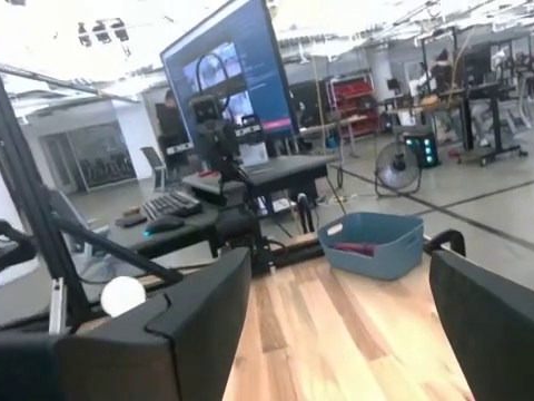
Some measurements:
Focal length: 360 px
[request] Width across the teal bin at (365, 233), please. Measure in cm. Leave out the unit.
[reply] 21.0
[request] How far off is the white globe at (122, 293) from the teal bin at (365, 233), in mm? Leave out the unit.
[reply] 507
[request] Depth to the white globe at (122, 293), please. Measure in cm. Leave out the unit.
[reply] 51.7
